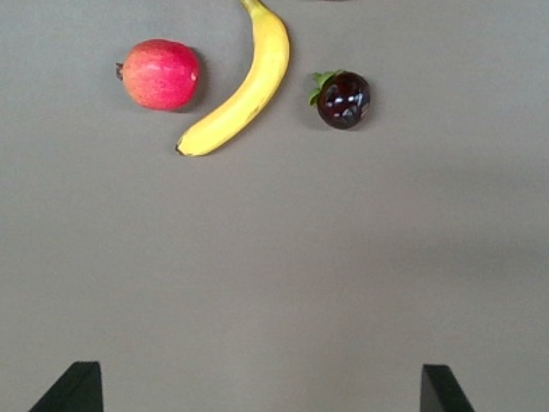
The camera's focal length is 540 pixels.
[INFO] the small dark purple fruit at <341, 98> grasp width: 0.06 meters
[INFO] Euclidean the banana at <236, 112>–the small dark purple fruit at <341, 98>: 0.11 meters
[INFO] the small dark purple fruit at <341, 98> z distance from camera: 0.57 meters
